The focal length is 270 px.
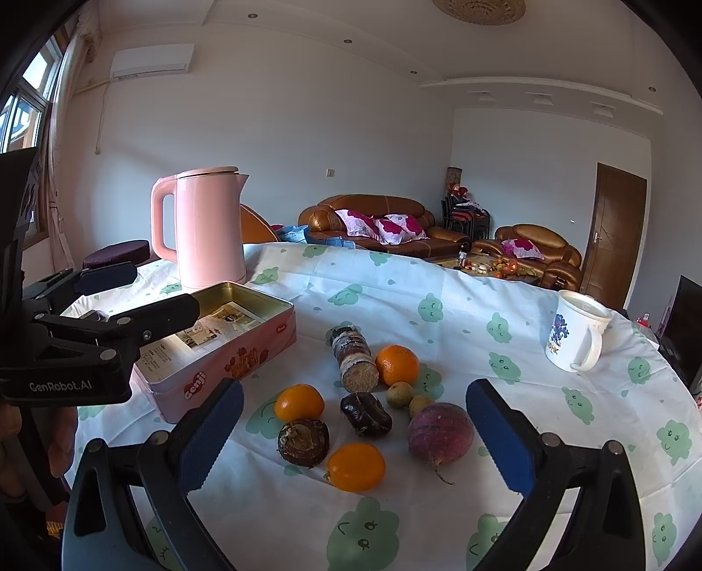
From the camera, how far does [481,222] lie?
12.141 ft

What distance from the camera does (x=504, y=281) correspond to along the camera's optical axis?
44.2cm

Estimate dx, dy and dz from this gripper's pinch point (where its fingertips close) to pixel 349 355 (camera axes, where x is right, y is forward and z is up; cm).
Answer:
(-0.5, 13.1, -1.6)

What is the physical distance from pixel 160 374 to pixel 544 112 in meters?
4.95

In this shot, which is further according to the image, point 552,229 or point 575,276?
point 552,229

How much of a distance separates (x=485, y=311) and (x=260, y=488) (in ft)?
1.34

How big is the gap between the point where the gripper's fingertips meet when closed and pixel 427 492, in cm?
11.7

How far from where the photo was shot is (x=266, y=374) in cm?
27.0

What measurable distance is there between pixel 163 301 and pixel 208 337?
0.768ft

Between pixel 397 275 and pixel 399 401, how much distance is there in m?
0.29

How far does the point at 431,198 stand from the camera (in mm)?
4071

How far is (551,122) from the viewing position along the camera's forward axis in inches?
100.35

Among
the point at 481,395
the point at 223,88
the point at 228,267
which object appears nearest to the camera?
the point at 481,395

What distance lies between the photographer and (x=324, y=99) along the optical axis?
239.6 cm

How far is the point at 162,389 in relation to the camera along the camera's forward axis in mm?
173

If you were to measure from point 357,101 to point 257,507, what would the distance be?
11.866 feet

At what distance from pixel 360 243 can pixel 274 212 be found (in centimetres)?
104.1

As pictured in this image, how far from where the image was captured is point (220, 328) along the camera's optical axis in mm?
337

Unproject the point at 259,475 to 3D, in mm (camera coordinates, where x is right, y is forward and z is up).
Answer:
(-70, 159, -127)

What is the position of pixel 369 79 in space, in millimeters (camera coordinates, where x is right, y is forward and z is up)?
(191, 2583, 2859)

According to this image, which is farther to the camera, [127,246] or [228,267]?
[127,246]

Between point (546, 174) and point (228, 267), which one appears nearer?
point (228, 267)

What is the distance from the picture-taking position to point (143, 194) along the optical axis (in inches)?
65.95

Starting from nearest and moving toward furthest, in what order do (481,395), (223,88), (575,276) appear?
1. (481,395)
2. (223,88)
3. (575,276)

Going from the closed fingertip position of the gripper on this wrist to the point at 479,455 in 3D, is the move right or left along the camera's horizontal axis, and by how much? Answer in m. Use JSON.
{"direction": "right", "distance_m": 0.105}

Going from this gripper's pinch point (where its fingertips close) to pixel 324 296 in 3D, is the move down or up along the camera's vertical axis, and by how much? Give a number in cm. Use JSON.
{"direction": "up", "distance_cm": 4.7}

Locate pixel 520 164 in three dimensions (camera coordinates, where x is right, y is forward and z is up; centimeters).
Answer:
(258.5, 320.3, 213.8)
